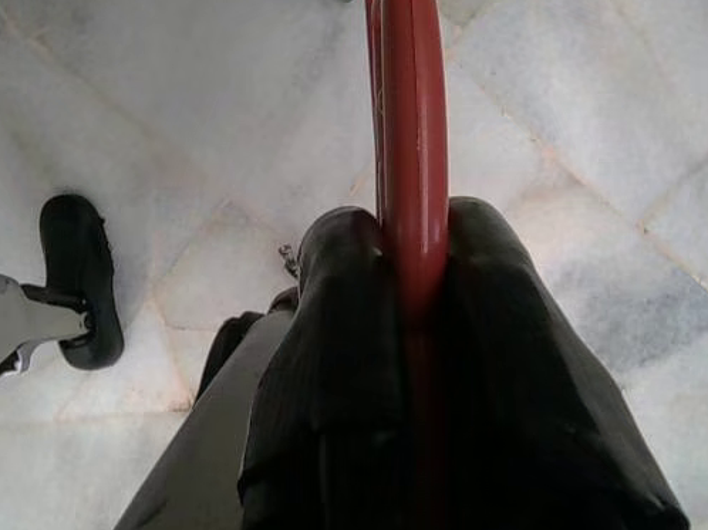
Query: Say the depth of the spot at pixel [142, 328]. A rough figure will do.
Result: 25in
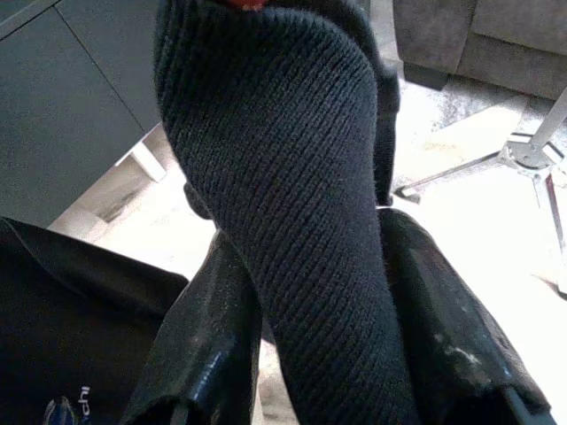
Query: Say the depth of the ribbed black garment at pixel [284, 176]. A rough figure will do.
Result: 2in
